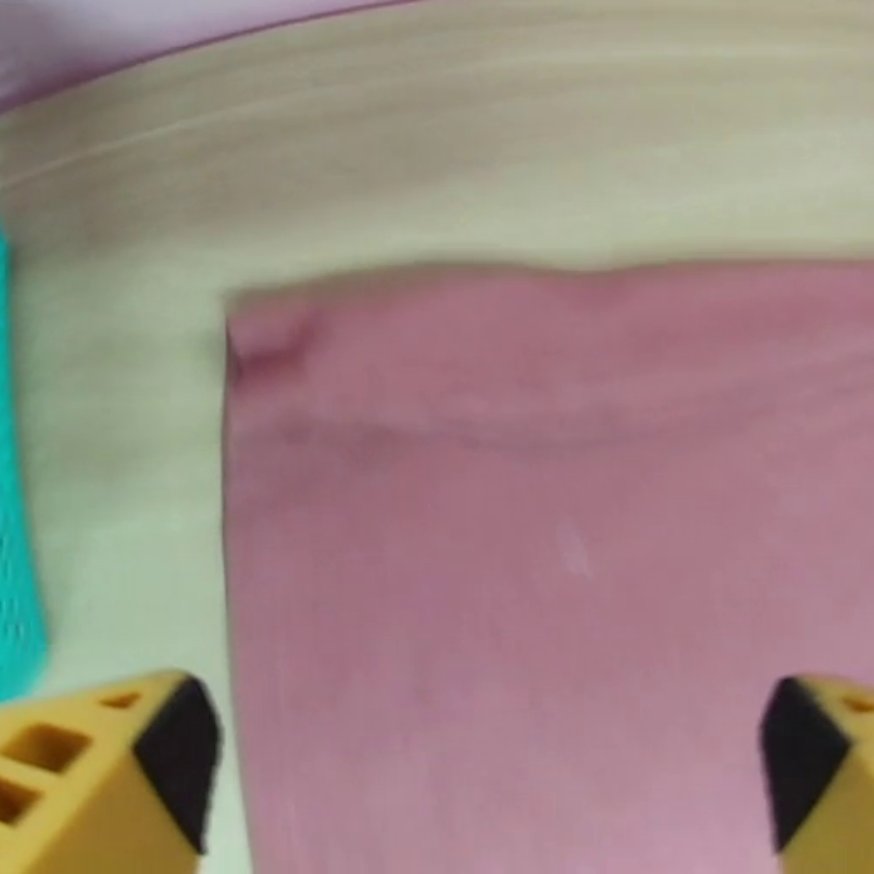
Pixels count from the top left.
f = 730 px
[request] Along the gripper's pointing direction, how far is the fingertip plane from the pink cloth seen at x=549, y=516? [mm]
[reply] Roughly 153 mm.
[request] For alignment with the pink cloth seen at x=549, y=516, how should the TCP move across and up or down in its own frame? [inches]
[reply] The in-plane displacement from the gripper axis to the pink cloth seen at x=549, y=516 amounts to 0.9 in right and 3.4 in down.
